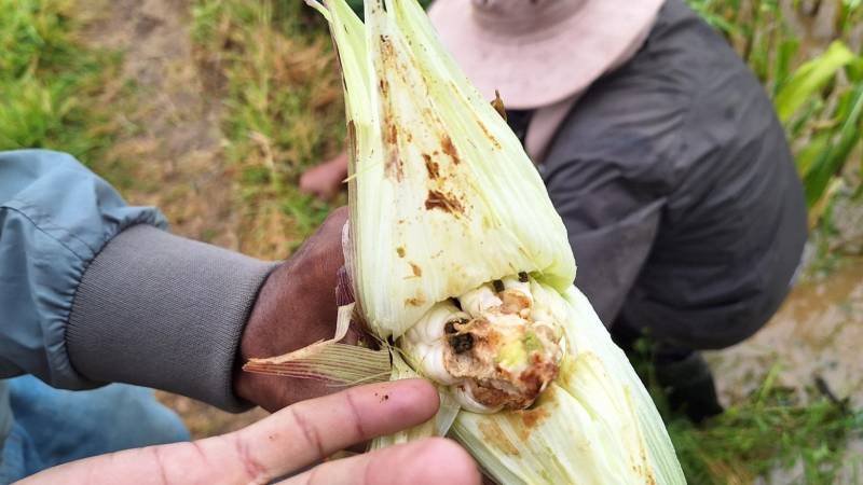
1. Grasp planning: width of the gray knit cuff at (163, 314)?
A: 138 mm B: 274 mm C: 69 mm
C: 69 mm
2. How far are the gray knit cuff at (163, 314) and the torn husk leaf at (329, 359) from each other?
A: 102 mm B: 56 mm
A: 102 mm
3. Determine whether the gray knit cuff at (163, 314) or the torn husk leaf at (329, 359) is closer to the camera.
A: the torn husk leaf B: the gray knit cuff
A: the torn husk leaf
